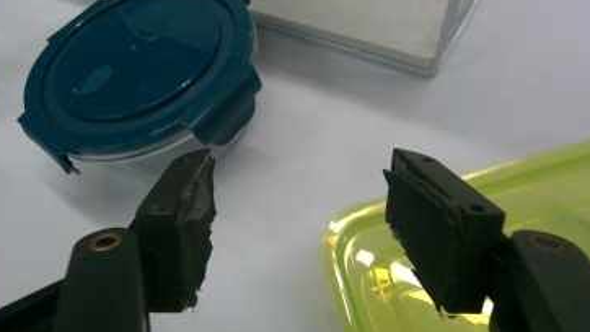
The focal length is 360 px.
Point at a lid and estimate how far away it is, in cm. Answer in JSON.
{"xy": [144, 75], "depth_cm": 20.6}
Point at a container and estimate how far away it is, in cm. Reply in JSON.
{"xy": [385, 8], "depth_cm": 27.7}
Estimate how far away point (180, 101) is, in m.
0.192
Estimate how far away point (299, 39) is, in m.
0.297
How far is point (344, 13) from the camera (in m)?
0.283
